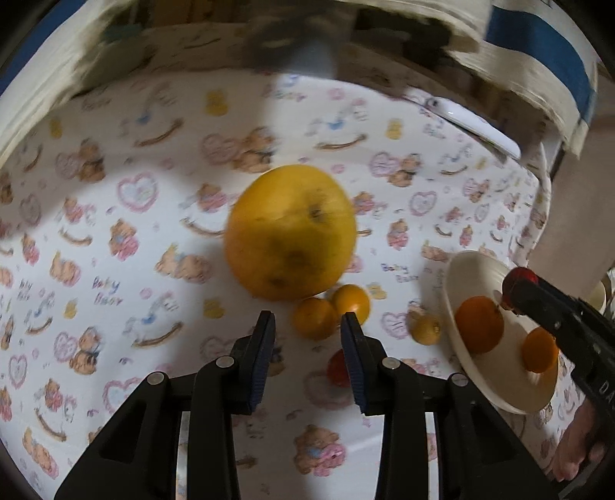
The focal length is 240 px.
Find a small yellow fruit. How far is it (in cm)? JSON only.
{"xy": [426, 329], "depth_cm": 15.5}
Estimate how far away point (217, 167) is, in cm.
15.3
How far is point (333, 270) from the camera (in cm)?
13.4
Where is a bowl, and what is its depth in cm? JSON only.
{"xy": [473, 269], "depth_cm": 22.1}
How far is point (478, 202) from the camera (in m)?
0.25
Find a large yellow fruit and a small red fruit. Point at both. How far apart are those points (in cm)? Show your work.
Large yellow fruit: pixel (291, 232), depth ≈ 11.9 cm
Small red fruit: pixel (336, 368), depth ≈ 12.5 cm
Difference across the image ≈ 8.1 cm
Depth difference = 12.5 - 11.9 = 0.6 cm
Straight-line distance = √(difference across the image² + depth difference²) = √(8.1² + 0.6²) = 8.1 cm
